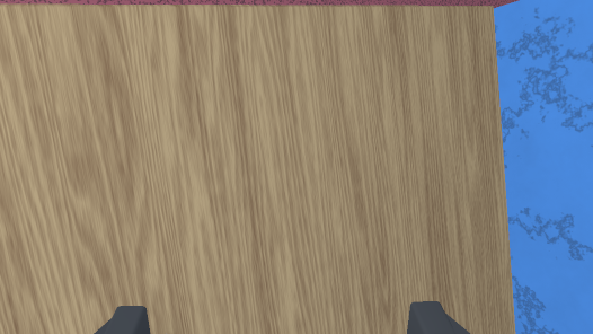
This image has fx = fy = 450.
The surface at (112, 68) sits 324 mm from the camera.
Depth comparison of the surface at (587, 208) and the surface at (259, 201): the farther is the surface at (587, 208).
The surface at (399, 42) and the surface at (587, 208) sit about 321 mm from each other.
